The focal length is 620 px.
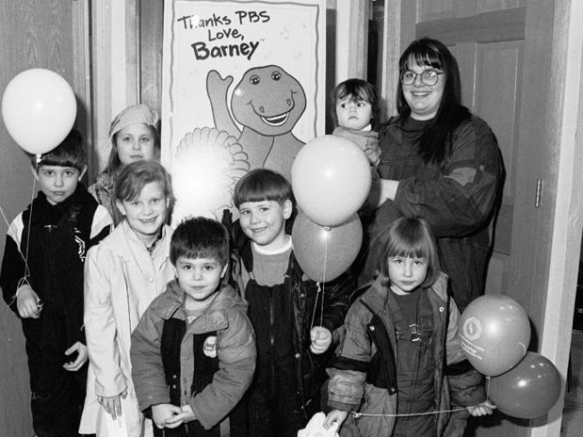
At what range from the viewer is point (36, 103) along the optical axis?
1.97 meters

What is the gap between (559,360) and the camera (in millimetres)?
2261

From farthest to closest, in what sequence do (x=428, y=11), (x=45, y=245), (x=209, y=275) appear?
(x=428, y=11) → (x=45, y=245) → (x=209, y=275)

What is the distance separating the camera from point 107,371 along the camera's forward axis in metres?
1.92

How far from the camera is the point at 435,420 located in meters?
1.93

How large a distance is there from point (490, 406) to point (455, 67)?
1117 mm

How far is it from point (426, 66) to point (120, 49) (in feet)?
5.60

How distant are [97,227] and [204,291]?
22.8 inches

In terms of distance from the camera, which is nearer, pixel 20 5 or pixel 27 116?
pixel 27 116

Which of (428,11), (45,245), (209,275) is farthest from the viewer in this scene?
(428,11)

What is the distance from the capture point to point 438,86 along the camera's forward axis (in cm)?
212

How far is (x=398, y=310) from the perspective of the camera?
188 centimetres

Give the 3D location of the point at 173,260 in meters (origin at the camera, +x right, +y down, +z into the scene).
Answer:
(-0.34, 0.12, 1.80)

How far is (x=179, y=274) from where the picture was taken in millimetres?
1793

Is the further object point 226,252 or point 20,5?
point 20,5

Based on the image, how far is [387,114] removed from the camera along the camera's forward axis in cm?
302

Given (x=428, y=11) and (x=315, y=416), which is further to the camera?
(x=428, y=11)

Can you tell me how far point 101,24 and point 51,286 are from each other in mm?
1543

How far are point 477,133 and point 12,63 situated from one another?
1.74 metres

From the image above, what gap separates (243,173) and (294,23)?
2.25 feet

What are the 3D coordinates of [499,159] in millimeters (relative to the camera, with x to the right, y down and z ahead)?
(710, -202, 2148)

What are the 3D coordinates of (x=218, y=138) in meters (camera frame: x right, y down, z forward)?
(-0.31, -0.33, 2.58)

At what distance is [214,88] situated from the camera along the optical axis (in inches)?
102
